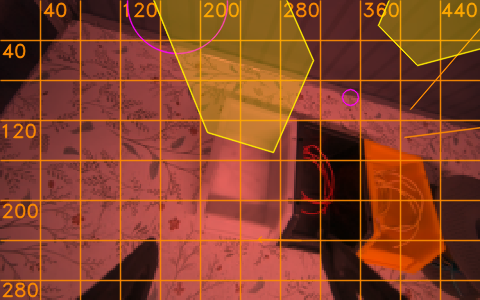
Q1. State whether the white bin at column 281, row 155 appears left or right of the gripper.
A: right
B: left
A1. A: right

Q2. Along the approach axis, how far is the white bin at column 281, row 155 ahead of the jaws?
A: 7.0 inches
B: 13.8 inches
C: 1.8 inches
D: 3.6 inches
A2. A: 7.0 inches

